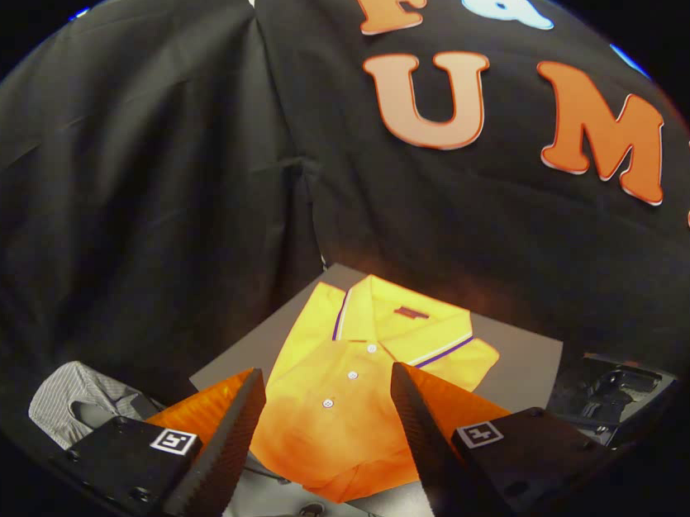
Query: What depth does the camera see the spot at pixel 464,256 at? Reply in plain English.
Result: 766 mm.
Query: How far into the scene is the spot at pixel 314,92, counting from the camera? Reply in plain English.
Result: It's roughly 662 mm from the lens.
Query: For my depth test, please say which of the spot at pixel 301,429 and the spot at pixel 301,80 is the farther object. Reply in plain English.
Result: The spot at pixel 301,80 is more distant.
